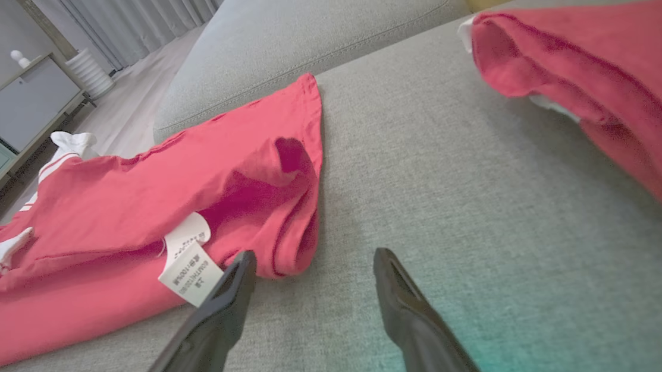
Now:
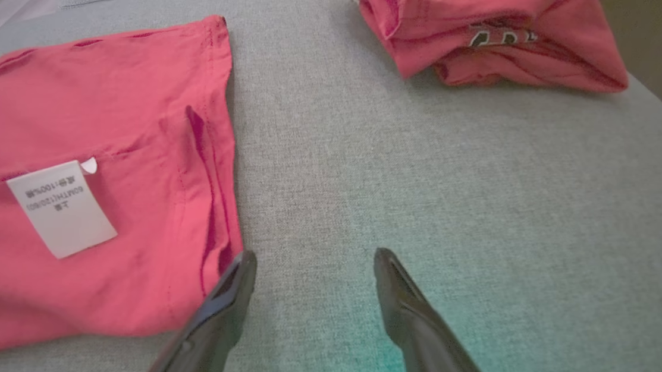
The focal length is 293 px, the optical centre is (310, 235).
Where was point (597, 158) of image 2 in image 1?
out of view
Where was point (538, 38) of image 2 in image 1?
out of view
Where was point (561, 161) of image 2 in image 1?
out of view
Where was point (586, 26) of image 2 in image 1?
out of view
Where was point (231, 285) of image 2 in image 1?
on the gripper
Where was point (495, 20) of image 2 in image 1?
out of view
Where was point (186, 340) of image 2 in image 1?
on the gripper
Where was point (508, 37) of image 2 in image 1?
out of view
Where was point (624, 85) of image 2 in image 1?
out of view
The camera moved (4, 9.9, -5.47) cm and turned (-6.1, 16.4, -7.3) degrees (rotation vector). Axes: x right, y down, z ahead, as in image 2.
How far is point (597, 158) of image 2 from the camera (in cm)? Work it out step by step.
Same point in image 1: out of view, so can't triangulate
Depth ≈ 14.6 cm
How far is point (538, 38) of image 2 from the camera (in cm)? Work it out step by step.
Same point in image 1: out of view, so can't triangulate
Depth ≈ 15.3 cm
